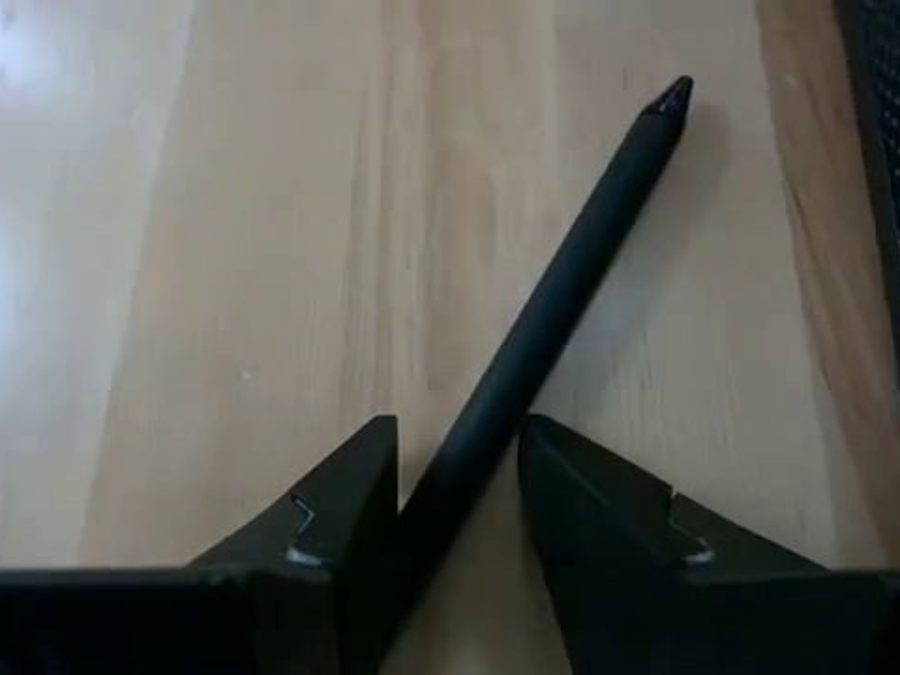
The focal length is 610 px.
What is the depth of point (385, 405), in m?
0.10
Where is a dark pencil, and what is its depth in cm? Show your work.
Pixel: (479, 437)
Edge pixels: (388, 593), (689, 76)
Apparent size = sqrt((689 - 388)^2 + (593 - 76)^2) = 598 px
Physical size ≈ 10.0 cm
Depth = focal length * physical size / apparent size = 610 * 10.0 / 598 = 10.2 cm
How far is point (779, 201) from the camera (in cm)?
10.3
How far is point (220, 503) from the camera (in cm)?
10.0
